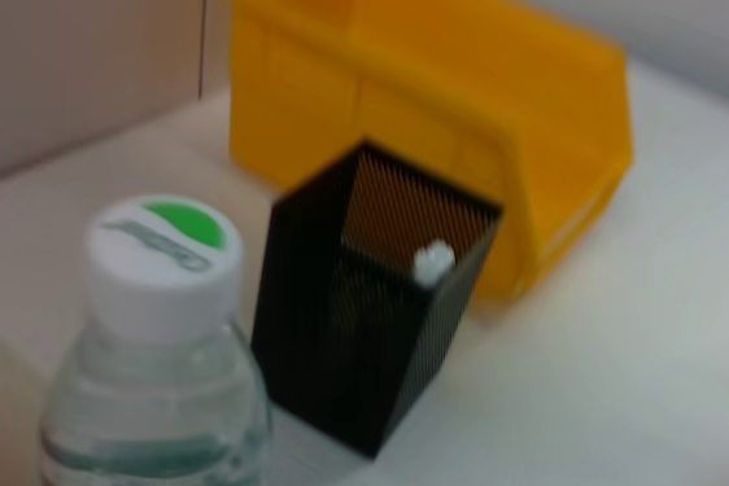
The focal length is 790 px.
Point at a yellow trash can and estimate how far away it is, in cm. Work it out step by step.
Location: (490, 93)
Endpoints: (231, 149), (632, 149)
Apparent size = 632 - 231 = 401 px
Physical size ≈ 24.1 cm
Depth = focal length * physical size / apparent size = 790 * 24.1 / 401 = 47.5 cm
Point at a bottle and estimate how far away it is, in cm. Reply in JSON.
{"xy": [157, 437], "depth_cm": 19.0}
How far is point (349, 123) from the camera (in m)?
0.416
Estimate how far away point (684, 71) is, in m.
0.807
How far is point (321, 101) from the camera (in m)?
0.420
